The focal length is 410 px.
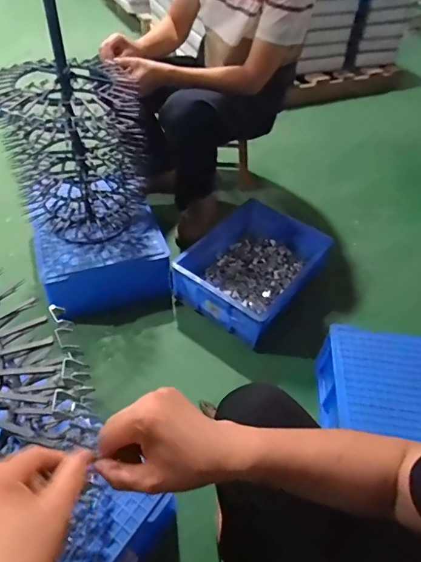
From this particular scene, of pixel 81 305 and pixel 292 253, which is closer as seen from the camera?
pixel 81 305

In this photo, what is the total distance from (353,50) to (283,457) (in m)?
1.994

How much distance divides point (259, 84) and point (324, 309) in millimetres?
677

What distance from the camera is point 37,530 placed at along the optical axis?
26.0cm

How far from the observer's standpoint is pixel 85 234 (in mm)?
1084

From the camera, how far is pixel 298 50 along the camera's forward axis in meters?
1.132

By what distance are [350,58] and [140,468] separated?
2073 millimetres

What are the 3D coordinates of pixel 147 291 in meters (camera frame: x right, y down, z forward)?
(-0.179, 0.030, 1.151)

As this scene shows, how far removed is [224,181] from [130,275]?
2.286ft

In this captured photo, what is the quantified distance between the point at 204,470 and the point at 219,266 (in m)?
0.907

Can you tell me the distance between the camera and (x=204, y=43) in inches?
47.92

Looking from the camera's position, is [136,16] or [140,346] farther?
[136,16]

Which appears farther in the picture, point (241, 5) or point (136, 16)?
point (136, 16)

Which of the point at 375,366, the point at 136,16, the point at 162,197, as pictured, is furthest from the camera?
the point at 136,16

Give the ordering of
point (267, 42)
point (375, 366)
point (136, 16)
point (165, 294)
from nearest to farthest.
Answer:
point (375, 366) < point (267, 42) < point (165, 294) < point (136, 16)

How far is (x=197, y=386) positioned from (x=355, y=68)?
1707 millimetres

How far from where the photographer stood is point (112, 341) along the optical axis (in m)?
1.044

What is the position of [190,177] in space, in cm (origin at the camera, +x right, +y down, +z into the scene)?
(-6.7, -34.9, 137.4)

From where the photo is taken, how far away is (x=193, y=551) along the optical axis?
30.52 inches

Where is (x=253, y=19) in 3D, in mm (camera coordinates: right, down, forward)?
(111, -671, 1044)

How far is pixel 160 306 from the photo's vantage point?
1178 millimetres

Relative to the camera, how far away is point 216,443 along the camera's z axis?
1.149 feet

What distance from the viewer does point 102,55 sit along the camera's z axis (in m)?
1.034
